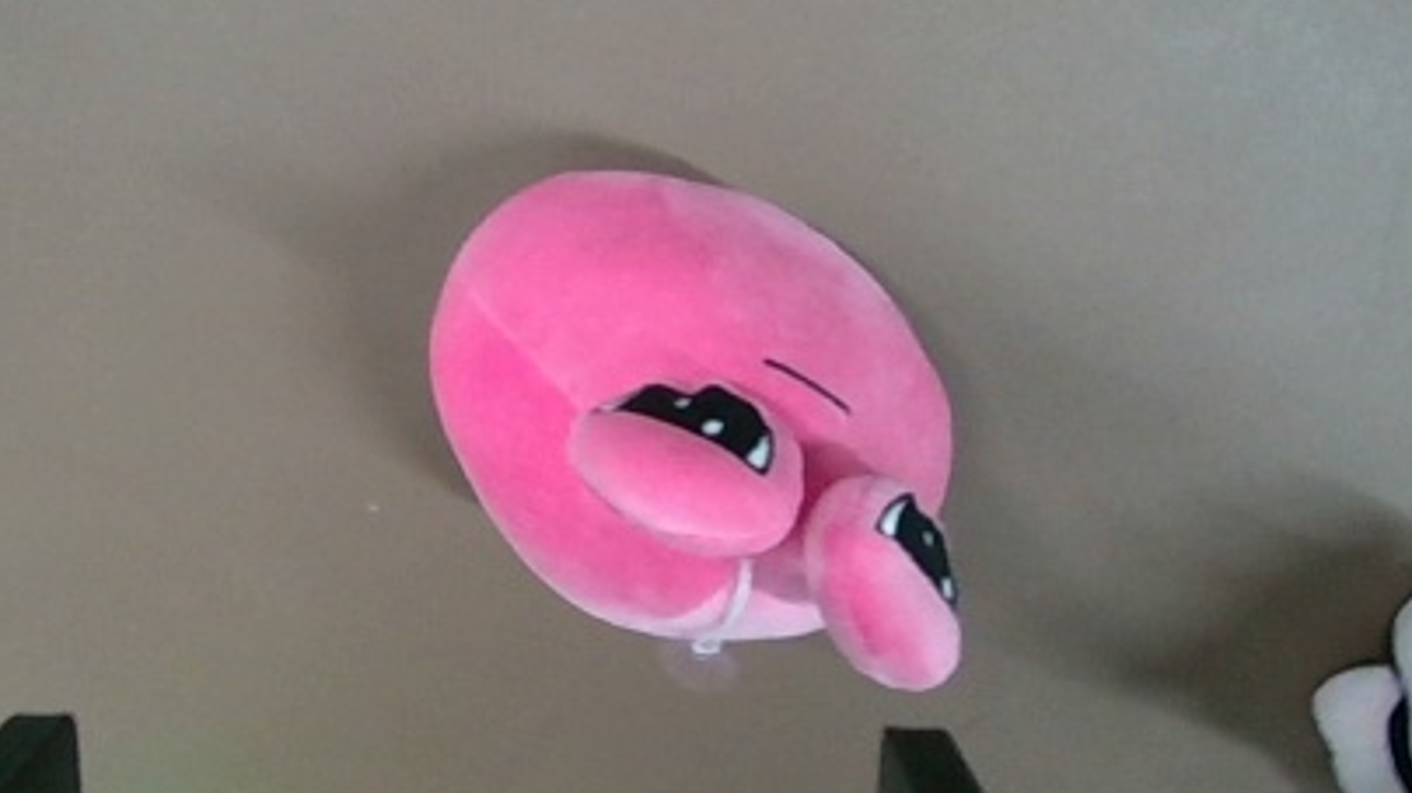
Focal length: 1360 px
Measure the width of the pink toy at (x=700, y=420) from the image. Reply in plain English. The real width of the pink toy at (x=700, y=420) is roughly 0.181 m.
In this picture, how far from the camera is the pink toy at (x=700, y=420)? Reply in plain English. The estimated depth of the pink toy at (x=700, y=420) from the camera is 0.371 m.
